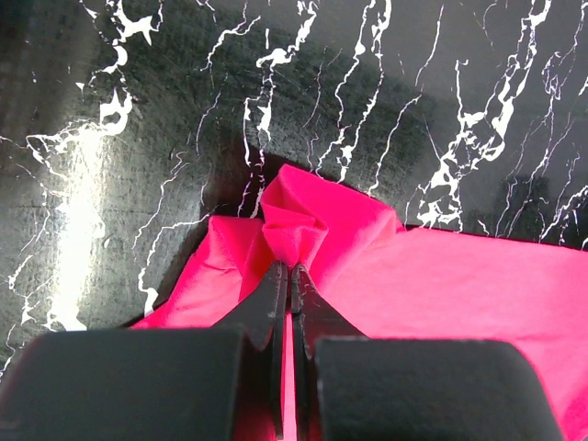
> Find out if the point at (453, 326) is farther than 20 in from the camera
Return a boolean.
false
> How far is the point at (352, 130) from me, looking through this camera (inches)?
10.1 in
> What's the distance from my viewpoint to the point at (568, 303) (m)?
0.387 m
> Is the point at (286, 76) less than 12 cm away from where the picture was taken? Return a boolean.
false
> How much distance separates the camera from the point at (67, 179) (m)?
0.216 m
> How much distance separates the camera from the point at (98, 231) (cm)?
23.1 cm
